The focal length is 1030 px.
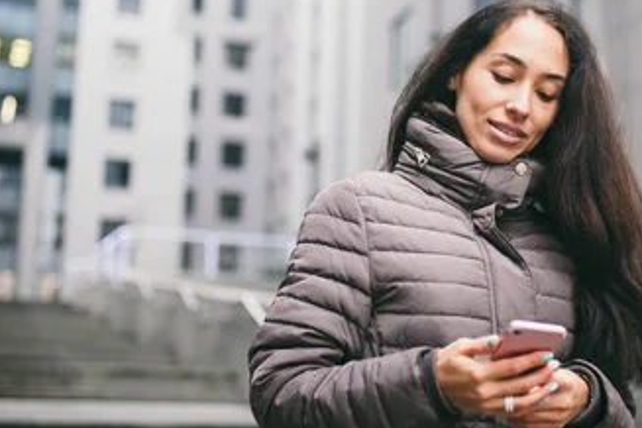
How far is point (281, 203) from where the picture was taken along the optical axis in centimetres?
4835

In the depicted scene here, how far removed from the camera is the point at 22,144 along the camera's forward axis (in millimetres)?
39499

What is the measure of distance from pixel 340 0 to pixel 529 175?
1389 inches

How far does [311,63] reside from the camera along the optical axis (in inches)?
1615

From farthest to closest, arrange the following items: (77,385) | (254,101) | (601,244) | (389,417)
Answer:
(254,101) > (77,385) > (601,244) > (389,417)

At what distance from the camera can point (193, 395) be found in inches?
426

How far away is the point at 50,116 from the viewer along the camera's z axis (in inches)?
1589

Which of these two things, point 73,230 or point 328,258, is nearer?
point 328,258

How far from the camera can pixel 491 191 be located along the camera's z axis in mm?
1885

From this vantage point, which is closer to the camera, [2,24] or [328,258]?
[328,258]

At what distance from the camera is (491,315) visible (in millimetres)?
1797

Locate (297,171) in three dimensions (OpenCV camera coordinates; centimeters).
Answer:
(-88, -161, 3915)

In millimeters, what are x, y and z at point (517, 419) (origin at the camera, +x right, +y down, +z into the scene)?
(309, 322, 1609)

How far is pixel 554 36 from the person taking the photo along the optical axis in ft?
6.42

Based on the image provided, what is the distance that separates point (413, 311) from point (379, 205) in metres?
0.20

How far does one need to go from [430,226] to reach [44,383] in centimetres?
974

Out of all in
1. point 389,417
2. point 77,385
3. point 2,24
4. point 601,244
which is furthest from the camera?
point 2,24

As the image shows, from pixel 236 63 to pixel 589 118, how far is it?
1988 inches

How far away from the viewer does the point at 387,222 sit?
1.82m

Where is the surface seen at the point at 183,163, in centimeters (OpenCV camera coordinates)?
(-551, -203, 4179)

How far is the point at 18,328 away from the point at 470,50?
14350mm

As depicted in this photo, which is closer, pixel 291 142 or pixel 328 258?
pixel 328 258

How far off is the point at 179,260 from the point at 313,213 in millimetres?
22971
